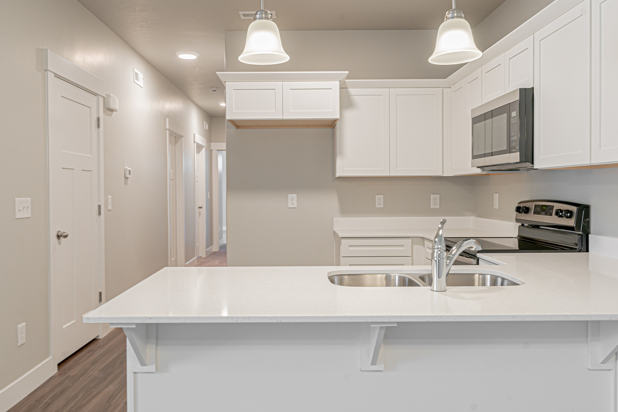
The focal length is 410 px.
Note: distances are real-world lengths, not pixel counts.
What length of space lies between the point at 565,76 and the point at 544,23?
35 centimetres

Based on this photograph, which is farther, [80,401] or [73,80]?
[73,80]

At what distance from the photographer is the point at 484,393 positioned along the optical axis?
1.52 m

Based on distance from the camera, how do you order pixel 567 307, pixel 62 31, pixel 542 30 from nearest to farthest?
1. pixel 567 307
2. pixel 542 30
3. pixel 62 31

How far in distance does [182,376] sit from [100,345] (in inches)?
93.2

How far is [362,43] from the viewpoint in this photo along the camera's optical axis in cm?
374

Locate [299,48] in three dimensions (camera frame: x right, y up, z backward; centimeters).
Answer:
(-9, 143, -373)

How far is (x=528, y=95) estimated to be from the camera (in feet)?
7.50

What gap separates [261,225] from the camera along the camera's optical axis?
12.3 feet

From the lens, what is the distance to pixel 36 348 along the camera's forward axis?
2.65 meters

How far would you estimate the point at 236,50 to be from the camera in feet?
12.1

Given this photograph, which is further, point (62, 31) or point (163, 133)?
point (163, 133)

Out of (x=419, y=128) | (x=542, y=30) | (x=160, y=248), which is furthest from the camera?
(x=160, y=248)

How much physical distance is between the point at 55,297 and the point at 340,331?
2286mm

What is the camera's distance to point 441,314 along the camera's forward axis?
1.30 meters

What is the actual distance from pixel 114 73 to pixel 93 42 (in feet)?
1.40

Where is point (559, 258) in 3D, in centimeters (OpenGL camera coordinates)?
(130, -27, -220)

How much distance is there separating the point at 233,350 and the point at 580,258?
1.82 meters

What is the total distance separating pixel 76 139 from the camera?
10.2ft

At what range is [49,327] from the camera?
2.79 metres

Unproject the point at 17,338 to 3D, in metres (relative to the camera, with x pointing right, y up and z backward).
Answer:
(-1.73, -0.78, -2.44)

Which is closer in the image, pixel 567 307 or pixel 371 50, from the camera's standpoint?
pixel 567 307

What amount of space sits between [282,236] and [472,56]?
2.36 m
